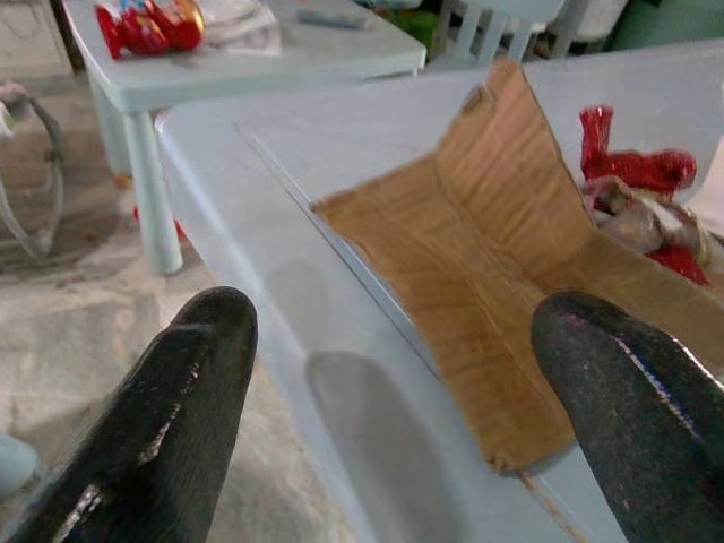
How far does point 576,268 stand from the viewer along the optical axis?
0.480 ft

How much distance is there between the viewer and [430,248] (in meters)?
0.17

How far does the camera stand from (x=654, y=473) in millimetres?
65

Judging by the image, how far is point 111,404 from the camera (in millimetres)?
62

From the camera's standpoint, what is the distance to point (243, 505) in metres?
0.77

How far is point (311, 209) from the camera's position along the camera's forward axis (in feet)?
0.59

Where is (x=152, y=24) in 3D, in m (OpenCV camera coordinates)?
(-0.384, -0.442, 0.820)

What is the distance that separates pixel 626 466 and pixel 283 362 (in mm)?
96

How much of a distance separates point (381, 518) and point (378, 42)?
1108 mm

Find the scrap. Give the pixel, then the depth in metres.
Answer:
(476, 295), 0.153 metres

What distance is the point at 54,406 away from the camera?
2.805ft

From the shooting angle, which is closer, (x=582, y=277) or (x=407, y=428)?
(x=407, y=428)

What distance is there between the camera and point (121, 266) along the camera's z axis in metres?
1.08

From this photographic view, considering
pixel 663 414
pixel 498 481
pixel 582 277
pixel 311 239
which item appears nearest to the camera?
pixel 663 414

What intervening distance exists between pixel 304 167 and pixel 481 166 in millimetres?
80

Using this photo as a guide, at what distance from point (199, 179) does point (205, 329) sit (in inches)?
5.31

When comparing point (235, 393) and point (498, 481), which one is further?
point (498, 481)

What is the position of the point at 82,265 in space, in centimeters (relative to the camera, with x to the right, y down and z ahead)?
(-66.7, -1.1, 107.2)
